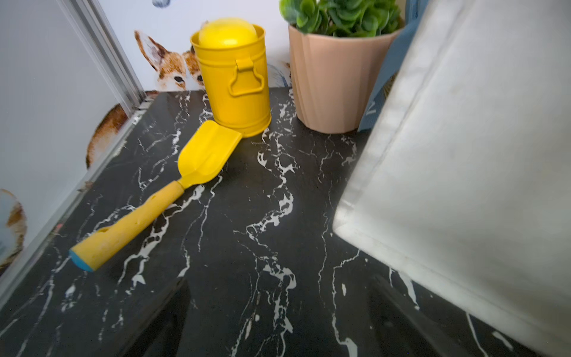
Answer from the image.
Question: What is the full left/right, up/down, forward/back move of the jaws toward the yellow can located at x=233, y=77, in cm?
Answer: 5.3cm left, then 7.7cm up, then 19.2cm forward.

